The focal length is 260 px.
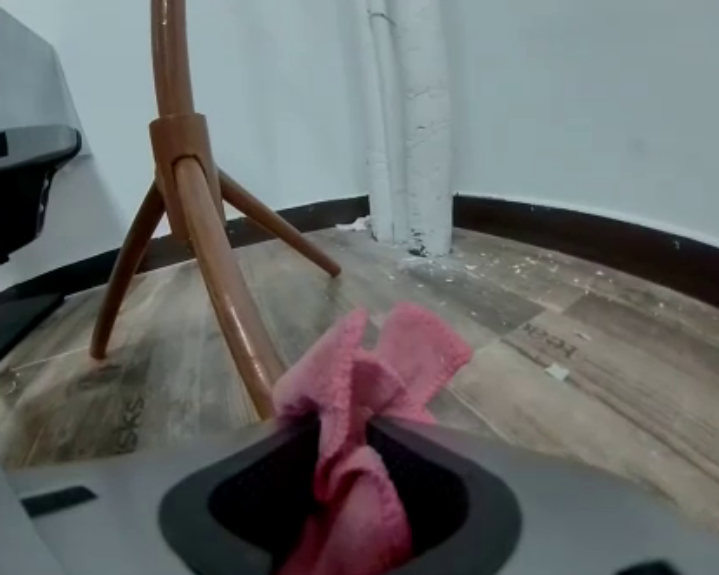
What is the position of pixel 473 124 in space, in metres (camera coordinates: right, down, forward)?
(0.279, -0.394, 0.552)

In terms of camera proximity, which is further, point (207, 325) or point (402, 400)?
point (207, 325)

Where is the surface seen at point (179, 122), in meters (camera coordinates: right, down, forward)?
(-0.139, -0.131, 0.159)

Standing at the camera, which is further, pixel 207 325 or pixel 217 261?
pixel 207 325

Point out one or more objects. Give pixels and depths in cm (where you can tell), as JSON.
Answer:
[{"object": "cloth", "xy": [356, 456], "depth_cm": 9.2}, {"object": "black baseboard", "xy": [620, 244]}, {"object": "leg", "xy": [224, 282]}]

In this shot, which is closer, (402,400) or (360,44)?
(402,400)

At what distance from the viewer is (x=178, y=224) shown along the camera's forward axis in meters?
0.186

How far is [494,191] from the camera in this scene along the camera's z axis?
1.908ft

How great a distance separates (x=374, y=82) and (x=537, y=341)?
0.589m

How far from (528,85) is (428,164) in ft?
0.939

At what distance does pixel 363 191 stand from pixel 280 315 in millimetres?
693

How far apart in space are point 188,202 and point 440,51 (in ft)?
1.544

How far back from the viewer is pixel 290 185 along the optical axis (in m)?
0.799

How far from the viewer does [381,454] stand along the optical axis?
0.091 meters

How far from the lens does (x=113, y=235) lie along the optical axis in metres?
0.586

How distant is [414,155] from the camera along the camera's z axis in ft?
1.448

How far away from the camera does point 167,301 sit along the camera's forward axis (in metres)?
0.437

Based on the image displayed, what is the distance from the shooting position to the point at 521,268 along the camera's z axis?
16.53 inches
